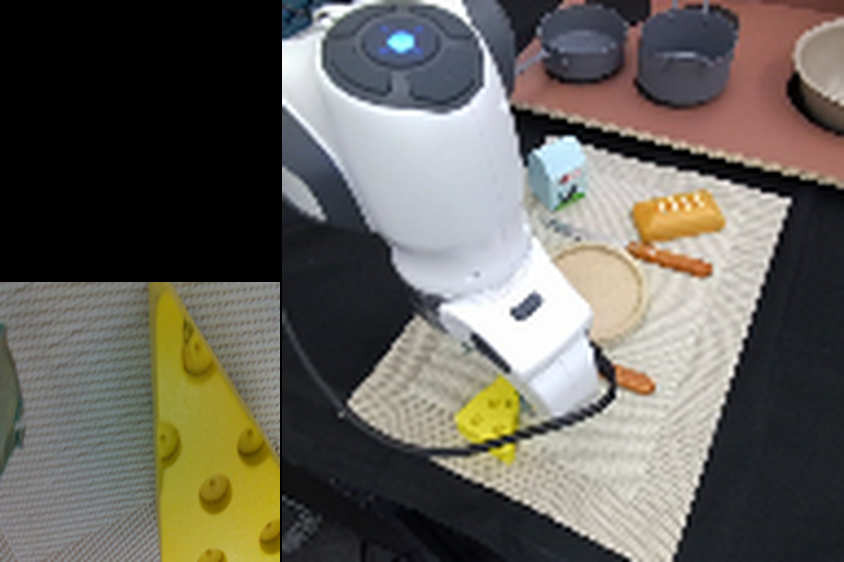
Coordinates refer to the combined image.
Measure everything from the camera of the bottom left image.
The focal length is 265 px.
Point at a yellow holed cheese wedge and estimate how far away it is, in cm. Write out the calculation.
Pixel: (209, 447)
Edges: (155, 424), (254, 420)
Span in the image = sqrt((254 - 155)^2 + (424 - 420)^2) = 99 px
Physical span ≈ 2.6 cm
Distance from the camera = focal length * physical span / span in the image = 265 * 2.6 / 99 = 7.0 cm
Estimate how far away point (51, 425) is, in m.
0.090
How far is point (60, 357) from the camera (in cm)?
8.3
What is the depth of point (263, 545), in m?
0.085
